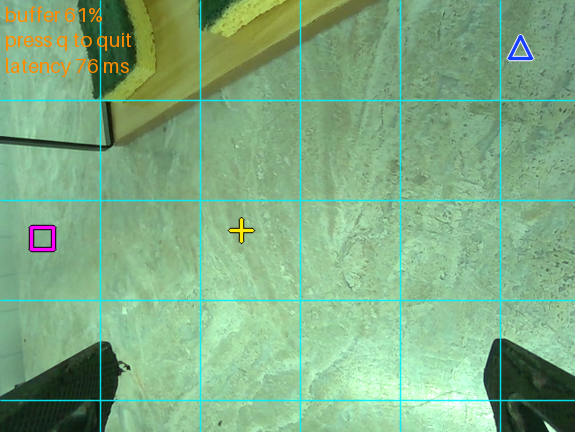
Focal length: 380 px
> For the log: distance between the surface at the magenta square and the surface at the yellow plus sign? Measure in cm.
Close to 44.1 centimetres.
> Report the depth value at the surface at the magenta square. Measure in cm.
I'd estimate 54.9 centimetres.
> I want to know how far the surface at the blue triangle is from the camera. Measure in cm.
Somewhere near 14.1 centimetres.
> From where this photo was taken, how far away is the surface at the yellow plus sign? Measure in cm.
Around 25.2 centimetres.
